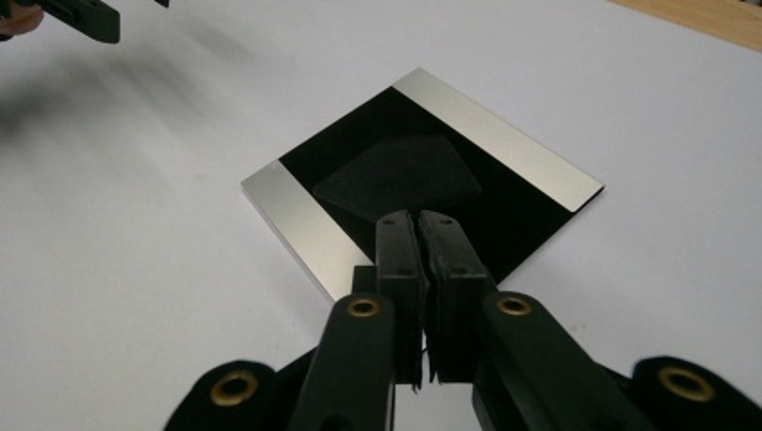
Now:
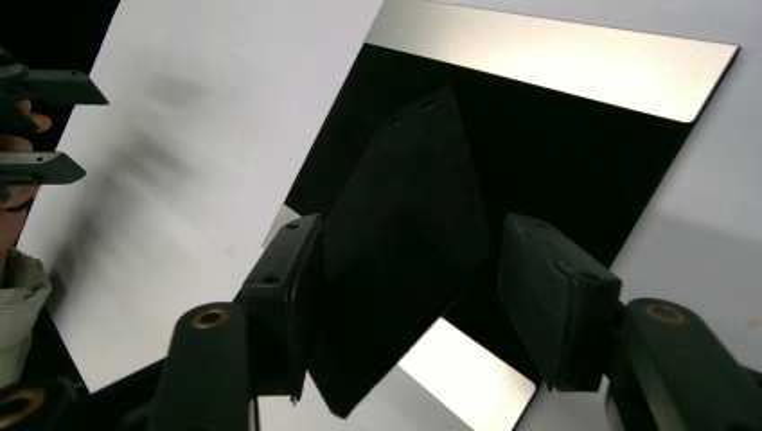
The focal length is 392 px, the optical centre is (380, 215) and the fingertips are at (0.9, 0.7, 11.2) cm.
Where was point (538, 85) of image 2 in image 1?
[498, 160]
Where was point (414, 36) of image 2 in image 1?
[428, 99]
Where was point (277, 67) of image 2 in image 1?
[314, 69]
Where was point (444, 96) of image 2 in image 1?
[442, 141]
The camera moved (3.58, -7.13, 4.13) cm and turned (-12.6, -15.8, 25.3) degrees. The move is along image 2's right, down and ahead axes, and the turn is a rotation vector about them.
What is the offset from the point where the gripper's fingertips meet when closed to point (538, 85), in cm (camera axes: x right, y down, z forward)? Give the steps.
In image 1: (498, 160)
Lens distortion: small
With the camera's turn undone = (498, 160) rotated by (12.6, 15.8, -25.3) degrees = (576, -26)
Parallax in y = -26 - 85 = -111 px
Pixels from centre = -26 - 215 = -241 px
Depth = (focal length * move down - pixels from centre * move ahead) / parallax = (392 * (-7.13) - (-241) * 4.13) / (-111) = (-2794.96 - (-995.33)) / (-111) = -1799.63 / (-111) = 16.2 cm
Right of the camera = (x - centre x) * depth / focal length = (538 - 380) * 16.2 / 392 = 6.5 cm
Down from the camera = (y - centre y) * depth / focal length = (85 - 215) * 16.2 / 392 = -5.4 cm
From the fingertips = (right, down, depth) - fingertips = (6.5, -5.4, 16.2) - (0.9, 0.7, 11.2) = (5.6, -6.1, 5.0) cm
Between the fingers? no
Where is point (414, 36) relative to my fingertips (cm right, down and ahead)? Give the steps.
In image 1: (428, 99)
Lens distortion: small
With the camera's turn undone = (428, 99) rotated by (12.6, 15.8, -25.3) degrees = (466, -48)
Parallax in y = -48 - 36 = -84 px
Pixels from centre = -48 - 215 = -263 px
Depth = (focal length * move down - pixels from centre * move ahead) / parallax = (392 * (-7.13) - (-263) * 4.13) / (-84) = (-2794.96 - (-1086.19)) / (-84) = -1708.77 / (-84) = 20.3 cm
Right of the camera = (x - centre x) * depth / focal length = (414 - 380) * 20.3 / 392 = 1.8 cm
Down from the camera = (y - centre y) * depth / focal length = (36 - 215) * 20.3 / 392 = -9.3 cm
From the fingertips = (right, down, depth) - fingertips = (1.8, -9.3, 20.3) - (0.9, 0.7, 11.2) = (0.9, -10.0, 9.1) cm
Between the fingers? no
